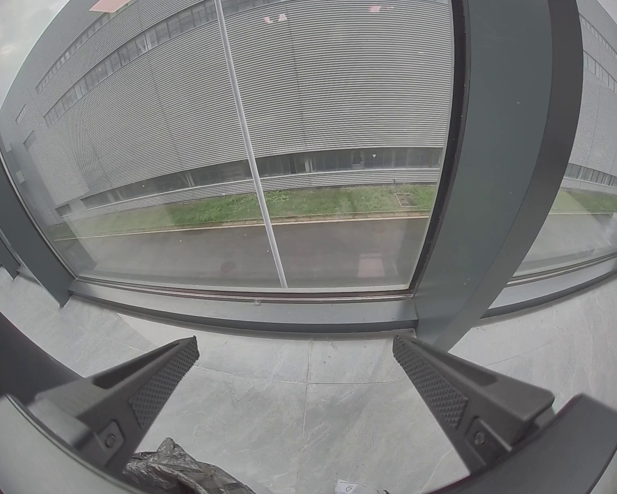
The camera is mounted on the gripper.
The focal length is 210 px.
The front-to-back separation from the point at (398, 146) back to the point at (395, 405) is 6.1 cm.
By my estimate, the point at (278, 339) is 50.9 cm from the camera.
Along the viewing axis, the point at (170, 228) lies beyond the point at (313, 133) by 14.0 cm.
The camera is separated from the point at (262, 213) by 40.4 cm.
